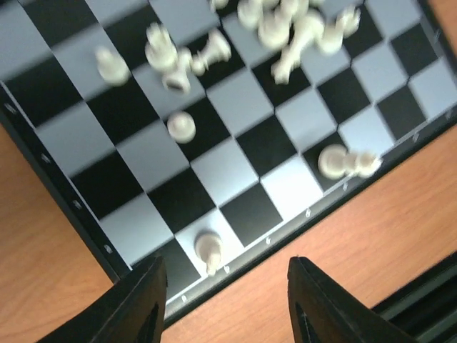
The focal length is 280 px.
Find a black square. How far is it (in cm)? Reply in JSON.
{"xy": [251, 214], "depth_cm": 17.7}
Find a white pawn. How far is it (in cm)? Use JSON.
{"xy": [111, 66], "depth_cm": 15.1}
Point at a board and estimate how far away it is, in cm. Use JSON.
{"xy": [138, 193], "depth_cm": 16.7}
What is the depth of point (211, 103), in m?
0.17
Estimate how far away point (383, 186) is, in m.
0.21
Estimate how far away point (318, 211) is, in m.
0.18
